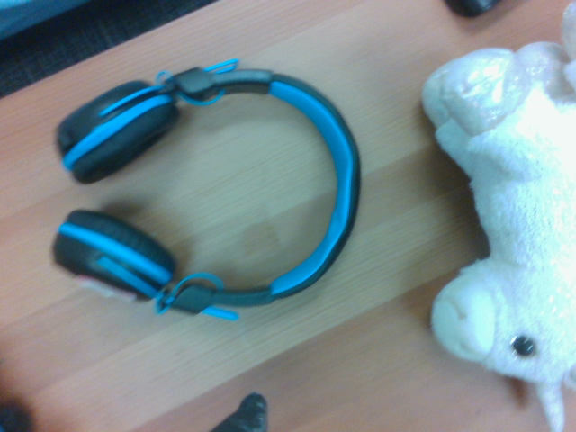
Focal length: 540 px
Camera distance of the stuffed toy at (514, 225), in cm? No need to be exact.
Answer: Its depth is about 26 cm.
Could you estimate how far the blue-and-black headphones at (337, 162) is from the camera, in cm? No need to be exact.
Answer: Its depth is about 31 cm.
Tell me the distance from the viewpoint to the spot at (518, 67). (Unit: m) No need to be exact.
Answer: It's 0.25 m away.
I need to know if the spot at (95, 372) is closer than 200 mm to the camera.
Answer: no
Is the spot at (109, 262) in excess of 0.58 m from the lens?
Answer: no
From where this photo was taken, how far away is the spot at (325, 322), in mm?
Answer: Around 323 mm.
